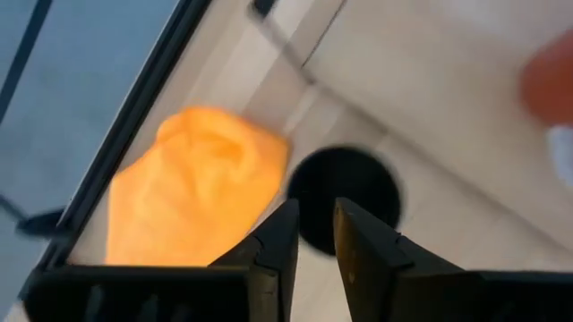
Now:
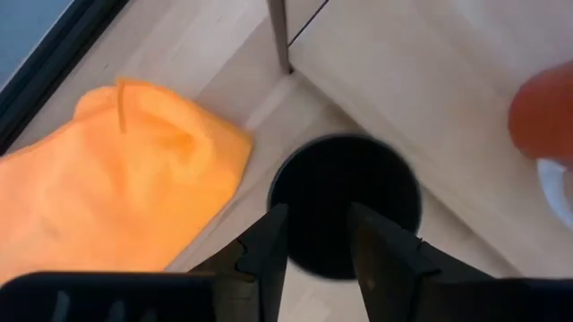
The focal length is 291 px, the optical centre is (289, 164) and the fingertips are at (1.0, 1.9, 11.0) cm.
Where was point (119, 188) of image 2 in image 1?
[192, 190]
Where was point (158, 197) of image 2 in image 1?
[221, 195]
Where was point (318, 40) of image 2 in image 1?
[331, 55]
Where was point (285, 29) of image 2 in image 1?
[295, 56]
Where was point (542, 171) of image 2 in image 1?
[552, 138]
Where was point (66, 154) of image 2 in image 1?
[154, 169]
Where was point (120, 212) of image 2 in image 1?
[194, 209]
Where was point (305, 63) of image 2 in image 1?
[323, 74]
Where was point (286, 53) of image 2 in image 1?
[304, 70]
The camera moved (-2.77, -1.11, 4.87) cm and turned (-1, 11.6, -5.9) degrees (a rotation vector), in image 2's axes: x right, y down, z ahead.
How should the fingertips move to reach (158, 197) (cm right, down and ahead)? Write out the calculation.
Same point in image 1: (221, 195)
Lens distortion: small
With the camera's turn undone = (221, 195) rotated by (1, -11.6, 5.9) degrees = (152, 181)
Shift in y = 181 - 197 = -16 px
Pixels from centre = 181 - 164 = 17 px
Depth = (focal length * move down - pixels from centre * move ahead) / shift = (291 * (-1.11) - 17 * 4.87) / (-16) = (-323.01 - 82.79) / (-16) = -405.8 / (-16) = 25.4 cm
Right of the camera = (x - centre x) * depth / focal length = (158 - 289) * 25.4 / 291 = -11.4 cm
Down from the camera = (y - centre y) * depth / focal length = (197 - 164) * 25.4 / 291 = 2.9 cm
Offset = (right, down, depth) - fingertips = (-11.4, 2.9, 25.4) - (1.0, 1.9, 11.0) = (-12.4, 1.0, 14.4) cm
Between the fingers? no
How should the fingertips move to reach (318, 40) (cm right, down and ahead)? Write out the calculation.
Same point in image 1: (331, 55)
Lens distortion: small
With the camera's turn undone = (331, 55) rotated by (1, -11.6, 5.9) degrees = (283, 52)
Shift in x = 283 - 318 = -35 px
Pixels from centre = 283 - 289 = -6 px
Depth = (focal length * move right - pixels from centre * move ahead) / shift = (291 * (-2.77) - (-6) * 4.87) / (-35) = (-806.07 - (-29.22)) / (-35) = -776.85 / (-35) = 22.2 cm
Right of the camera = (x - centre x) * depth / focal length = (318 - 289) * 22.2 / 291 = 2.2 cm
Down from the camera = (y - centre y) * depth / focal length = (40 - 164) * 22.2 / 291 = -9.5 cm
Offset = (right, down, depth) - fingertips = (2.2, -9.5, 22.2) - (1.0, 1.9, 11.0) = (1.2, -11.4, 11.2) cm
Between the fingers? no
